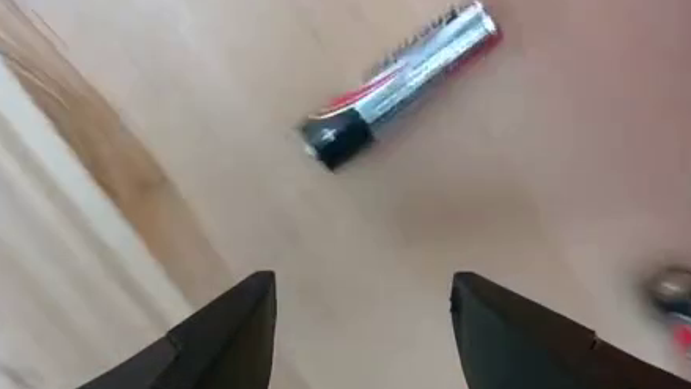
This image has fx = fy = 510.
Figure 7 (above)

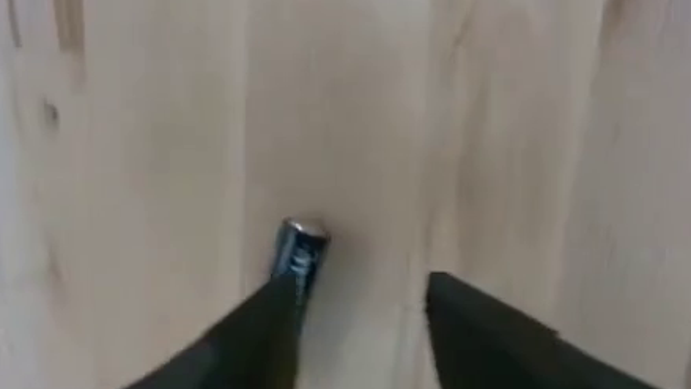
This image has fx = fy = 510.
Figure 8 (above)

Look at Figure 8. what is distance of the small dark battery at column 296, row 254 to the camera approximately 0.142 m
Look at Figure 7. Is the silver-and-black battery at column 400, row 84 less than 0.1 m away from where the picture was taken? no
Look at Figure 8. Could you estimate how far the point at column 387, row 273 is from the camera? approximately 0.148 m
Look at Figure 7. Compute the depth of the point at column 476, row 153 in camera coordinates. approximately 0.146 m
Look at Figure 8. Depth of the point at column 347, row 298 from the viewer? approximately 0.149 m
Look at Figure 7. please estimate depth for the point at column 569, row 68 approximately 0.145 m
